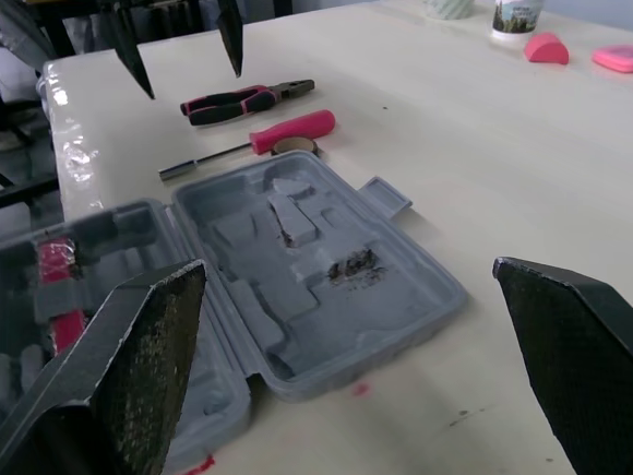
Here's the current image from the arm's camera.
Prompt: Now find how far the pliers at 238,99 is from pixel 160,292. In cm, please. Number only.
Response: 43.6

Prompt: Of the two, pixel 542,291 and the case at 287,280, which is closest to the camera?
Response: pixel 542,291

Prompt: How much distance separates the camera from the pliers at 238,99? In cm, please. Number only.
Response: 47.5

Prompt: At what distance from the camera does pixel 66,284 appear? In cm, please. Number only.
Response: 25.7

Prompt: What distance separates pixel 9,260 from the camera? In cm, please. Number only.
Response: 28.9

